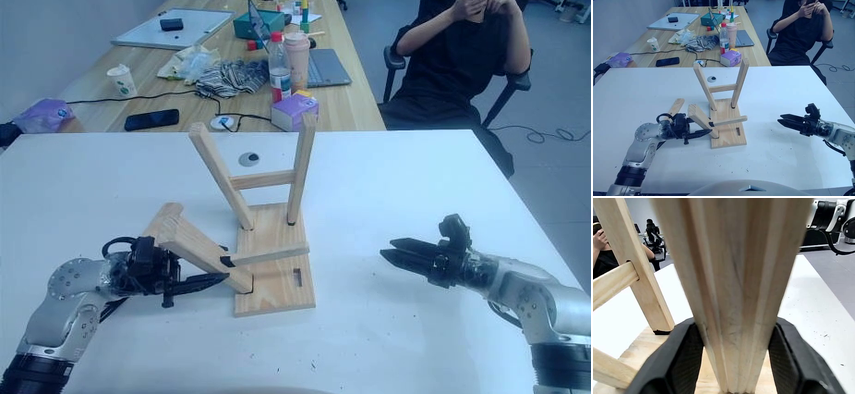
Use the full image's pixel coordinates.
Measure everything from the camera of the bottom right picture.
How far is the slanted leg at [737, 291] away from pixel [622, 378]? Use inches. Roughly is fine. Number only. 7
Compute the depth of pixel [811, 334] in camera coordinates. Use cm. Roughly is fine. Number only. 21
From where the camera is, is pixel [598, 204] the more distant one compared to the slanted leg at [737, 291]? Yes
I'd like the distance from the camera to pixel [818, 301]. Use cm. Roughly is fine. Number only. 29
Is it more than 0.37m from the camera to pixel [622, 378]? No
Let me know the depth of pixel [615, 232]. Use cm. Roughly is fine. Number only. 18
